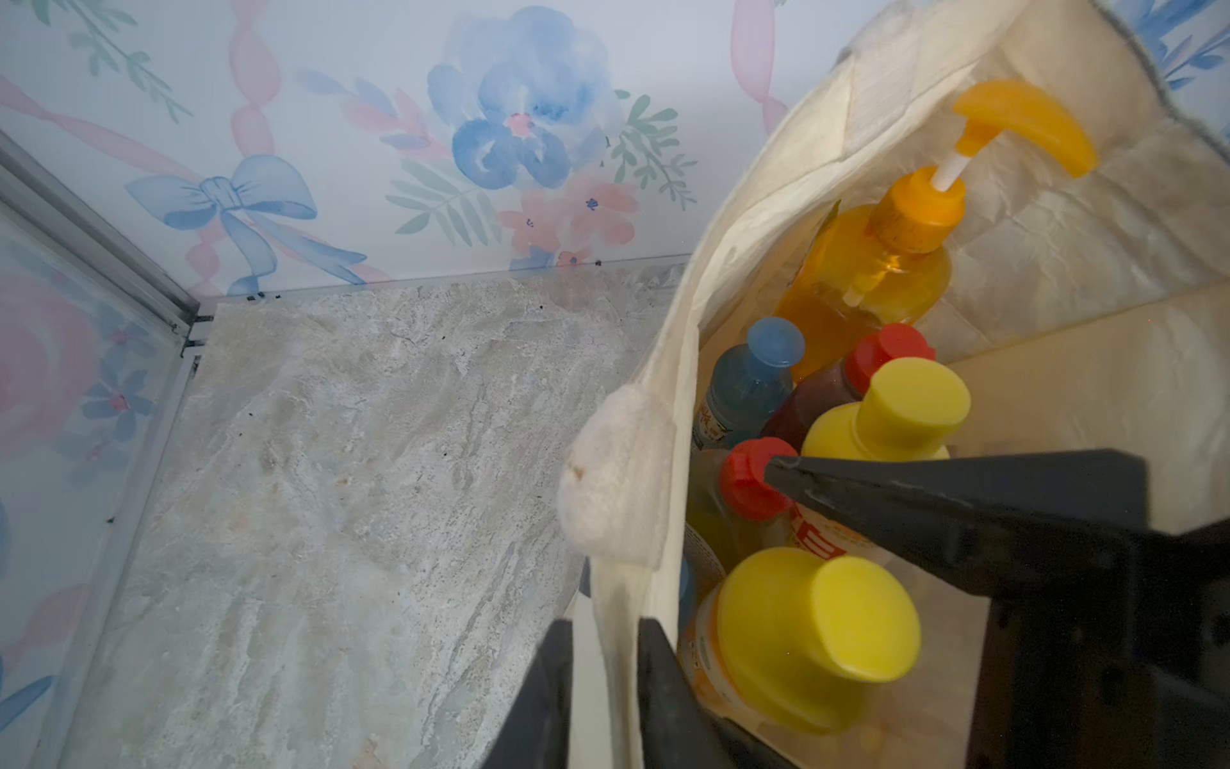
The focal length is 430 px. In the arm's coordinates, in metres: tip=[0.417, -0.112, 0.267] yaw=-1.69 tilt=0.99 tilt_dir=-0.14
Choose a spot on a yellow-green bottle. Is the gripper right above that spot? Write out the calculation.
Yellow-green bottle: at (752, 480)
Spot straight below the gripper: (606, 635)
Error right in the picture ≈ 0.060 m
Error up in the picture ≈ 0.053 m
Picture right, in the arm's axes = (cos(yaw), sin(yaw)) = (cos(-1.69), sin(-1.69)) = (-0.119, -0.993)
Picture up, in the arm's axes = (-sin(yaw), cos(yaw)) = (0.993, -0.119)
Move = error right × picture right + error up × picture up = 0.060 × (-0.119, -0.993) + 0.053 × (0.993, -0.119) = (0.045, -0.066) m
New position = tip + move = (0.417, -0.112) + (0.045, -0.066) = (0.462, -0.178) m
Distance to move = √(0.045² + (-0.066)²) = 0.080 m
Lined up (within 0.02 m)? 0.080 ≥ 0.02, so no
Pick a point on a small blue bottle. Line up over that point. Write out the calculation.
Small blue bottle: at (746, 387)
Spot straight below the gripper: (606, 635)
Error right in the picture ≈ 0.087 m
Error up in the picture ≈ 0.127 m
Picture right, in the arm's axes = (cos(yaw), sin(yaw)) = (cos(-1.69), sin(-1.69)) = (-0.119, -0.993)
Picture up, in the arm's axes = (-sin(yaw), cos(yaw)) = (0.993, -0.119)
Move = error right × picture right + error up × picture up = 0.087 × (-0.119, -0.993) + 0.127 × (0.993, -0.119) = (0.116, -0.102) m
New position = tip + move = (0.417, -0.112) + (0.116, -0.102) = (0.533, -0.214) m
Distance to move = √(0.116² + (-0.102)²) = 0.154 m
Lined up already (within 0.02 m)? 0.154 ≥ 0.02, so no
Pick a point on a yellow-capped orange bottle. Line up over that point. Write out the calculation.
Yellow-capped orange bottle: at (911, 399)
Spot straight below the gripper: (606, 635)
Error right in the picture ≈ 0.103 m
Error up in the picture ≈ 0.065 m
Picture right, in the arm's axes = (cos(yaw), sin(yaw)) = (cos(-1.69), sin(-1.69)) = (-0.119, -0.993)
Picture up, in the arm's axes = (-sin(yaw), cos(yaw)) = (0.993, -0.119)
Move = error right × picture right + error up × picture up = 0.103 × (-0.119, -0.993) + 0.065 × (0.993, -0.119) = (0.052, -0.110) m
New position = tip + move = (0.417, -0.112) + (0.052, -0.110) = (0.469, -0.222) m
Distance to move = √(0.052² + (-0.110)²) = 0.122 m
Lined up already (within 0.02 m)? 0.122 ≥ 0.02, so no
